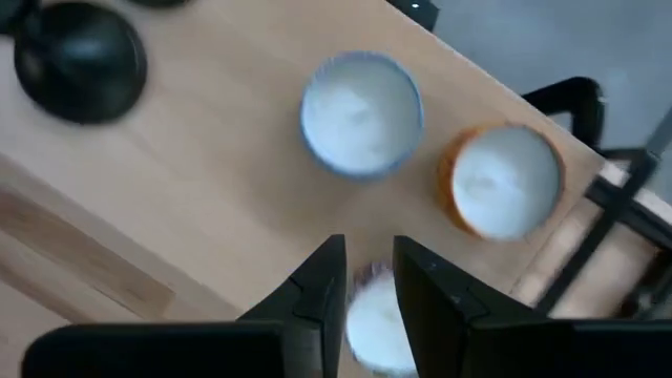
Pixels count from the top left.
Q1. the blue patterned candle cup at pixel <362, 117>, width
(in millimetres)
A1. About 58 millimetres

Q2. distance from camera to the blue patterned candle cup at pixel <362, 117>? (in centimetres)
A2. About 16.9 centimetres

